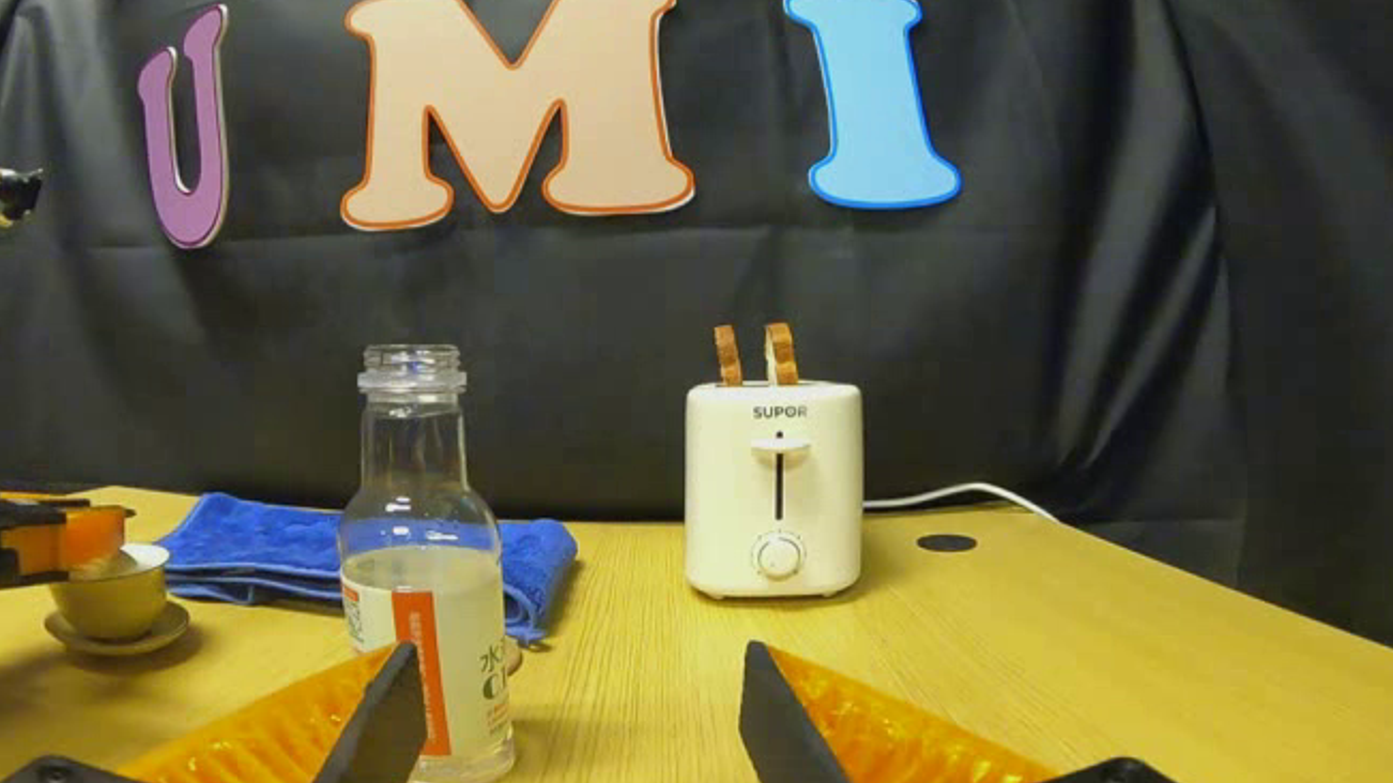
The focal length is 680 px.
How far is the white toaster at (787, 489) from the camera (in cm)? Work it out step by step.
True size ≈ 12.5 cm
Opposite edges: (685, 489), (861, 489)
Apparent size = 861 - 685 = 176 px
Distance from the camera = focal length · true size / apparent size = 680 · 12.5 / 176 = 48.3 cm
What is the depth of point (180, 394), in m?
0.74
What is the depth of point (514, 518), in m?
0.74
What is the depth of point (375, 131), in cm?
68.0
